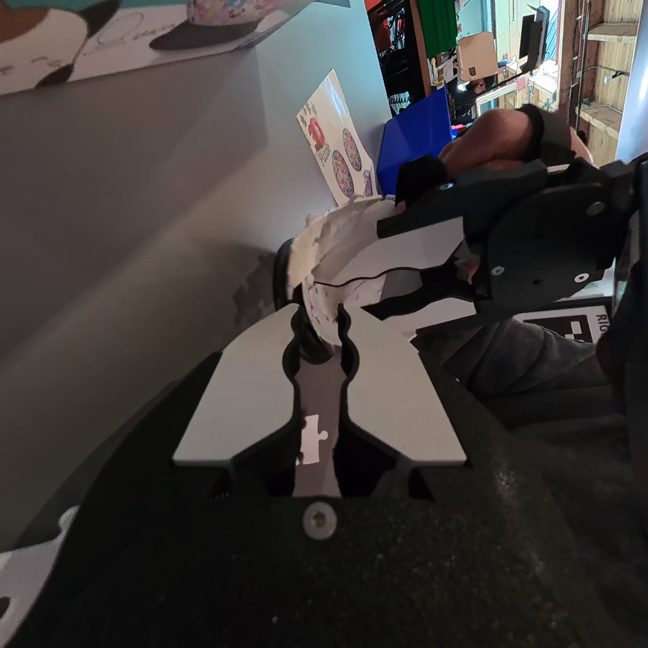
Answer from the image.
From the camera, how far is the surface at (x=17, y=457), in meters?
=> That's 0.068 m.
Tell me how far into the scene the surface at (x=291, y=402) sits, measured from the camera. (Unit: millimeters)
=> The depth is 76 mm.
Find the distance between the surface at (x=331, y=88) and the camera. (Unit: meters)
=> Looks like 0.294 m.
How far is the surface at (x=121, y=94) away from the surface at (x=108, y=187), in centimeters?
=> About 3.8 cm apart.
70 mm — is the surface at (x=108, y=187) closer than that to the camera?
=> No
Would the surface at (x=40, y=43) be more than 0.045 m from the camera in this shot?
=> Yes
